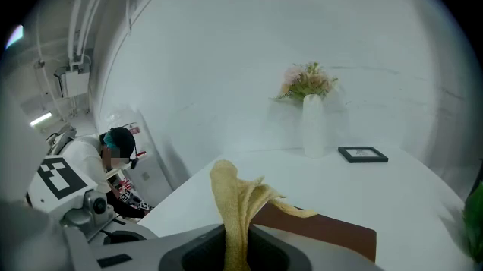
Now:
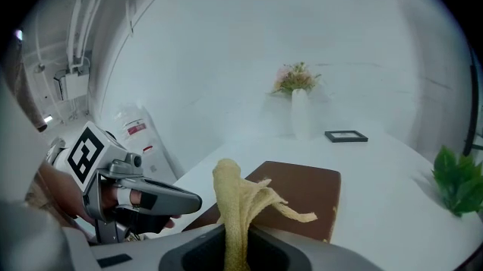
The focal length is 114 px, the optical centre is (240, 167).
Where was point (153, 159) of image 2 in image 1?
[146, 166]
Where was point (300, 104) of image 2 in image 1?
[312, 113]
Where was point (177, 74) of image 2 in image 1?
[171, 74]
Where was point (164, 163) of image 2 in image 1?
[157, 170]
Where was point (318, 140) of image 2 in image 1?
[331, 157]
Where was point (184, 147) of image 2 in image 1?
[178, 155]
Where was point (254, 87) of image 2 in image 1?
[256, 91]
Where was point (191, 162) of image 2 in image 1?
[186, 171]
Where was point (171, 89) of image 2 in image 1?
[165, 91]
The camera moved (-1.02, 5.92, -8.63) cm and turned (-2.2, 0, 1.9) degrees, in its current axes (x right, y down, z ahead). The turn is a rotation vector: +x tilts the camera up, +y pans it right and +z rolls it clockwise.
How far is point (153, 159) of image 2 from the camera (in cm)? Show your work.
Same point in image 1: (146, 166)
Lens distortion: too large to triangulate
Depth: about 92.4 cm
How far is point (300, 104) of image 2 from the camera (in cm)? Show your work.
Same point in image 1: (312, 113)
Lens distortion: too large to triangulate
Depth: about 37.0 cm
